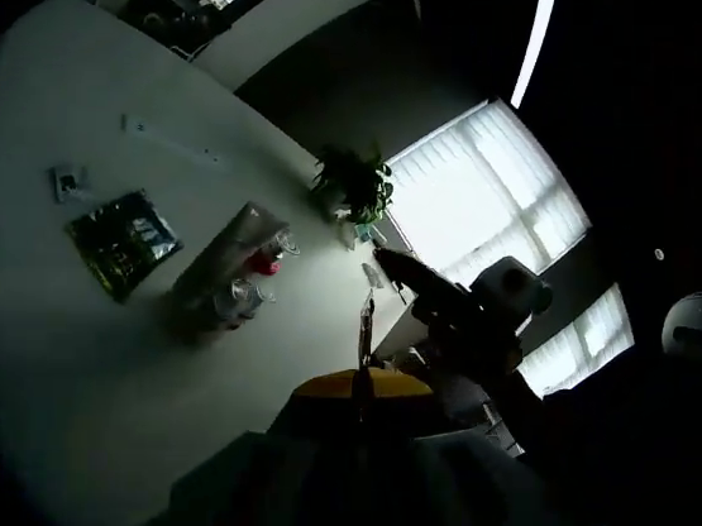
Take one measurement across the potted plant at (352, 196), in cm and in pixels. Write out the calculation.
Physical size ≈ 30.4 cm
Edges: (350, 221), (356, 152)
Apparent size = √((356 − 350)² + (221 − 152)²) = 69 px
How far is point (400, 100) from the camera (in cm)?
257.1
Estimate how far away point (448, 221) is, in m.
2.460
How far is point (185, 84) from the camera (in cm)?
59.3
